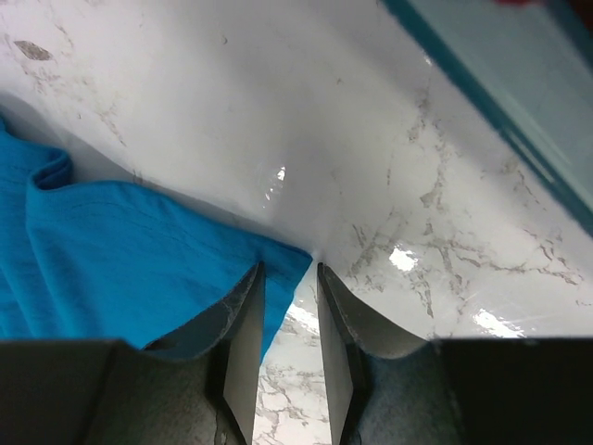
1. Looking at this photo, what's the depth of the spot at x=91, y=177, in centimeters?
15.0
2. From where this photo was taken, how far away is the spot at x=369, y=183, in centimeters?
12.9
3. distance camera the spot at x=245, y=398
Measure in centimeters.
8.8
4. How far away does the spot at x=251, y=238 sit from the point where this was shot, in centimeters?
14.8
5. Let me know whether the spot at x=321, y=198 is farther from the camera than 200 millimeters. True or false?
false
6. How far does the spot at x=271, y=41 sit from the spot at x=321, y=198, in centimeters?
5.6
